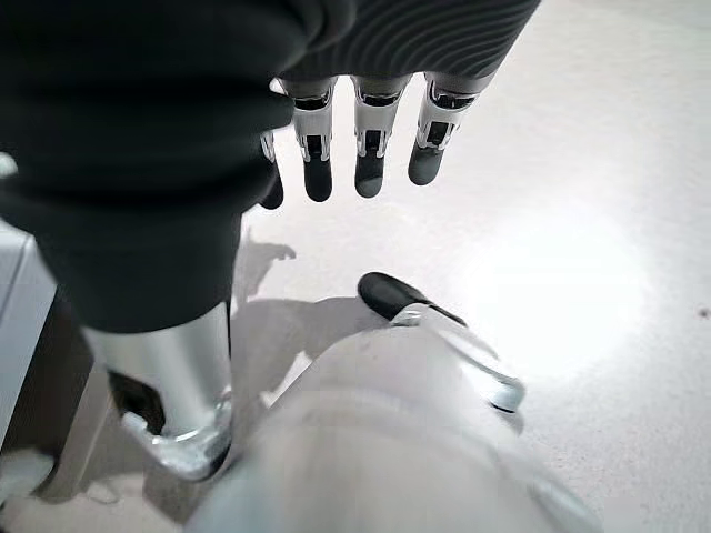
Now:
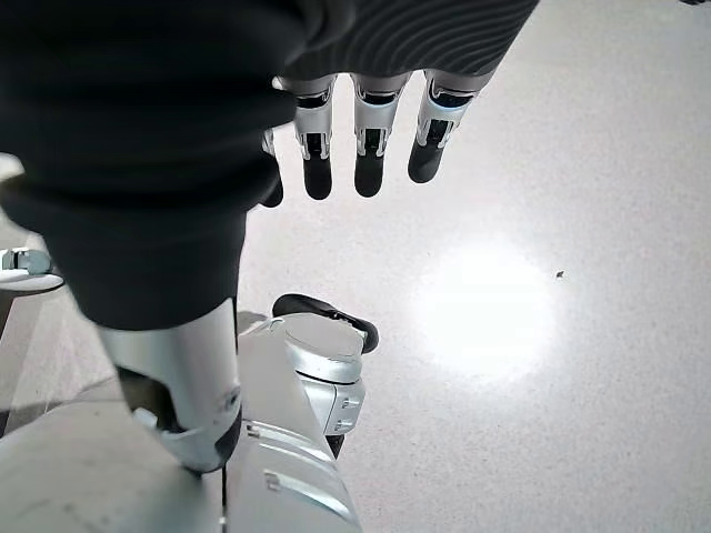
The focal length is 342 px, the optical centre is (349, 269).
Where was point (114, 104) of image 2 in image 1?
on the gripper
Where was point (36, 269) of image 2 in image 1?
hidden
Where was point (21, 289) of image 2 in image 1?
hidden
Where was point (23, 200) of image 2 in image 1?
on the gripper
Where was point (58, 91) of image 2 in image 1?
on the gripper
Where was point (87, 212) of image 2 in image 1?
on the gripper
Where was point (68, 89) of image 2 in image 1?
on the gripper
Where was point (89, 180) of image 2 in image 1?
on the gripper
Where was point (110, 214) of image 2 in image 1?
on the gripper
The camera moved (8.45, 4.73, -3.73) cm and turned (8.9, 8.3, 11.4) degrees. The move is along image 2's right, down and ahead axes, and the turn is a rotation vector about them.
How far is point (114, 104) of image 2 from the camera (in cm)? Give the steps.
Match in image 1: it moves with the camera, so can't triangulate
Depth: about 4.1 cm
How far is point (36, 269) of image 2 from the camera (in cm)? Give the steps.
Match in image 1: hidden, so can't triangulate
Depth: about 62.1 cm
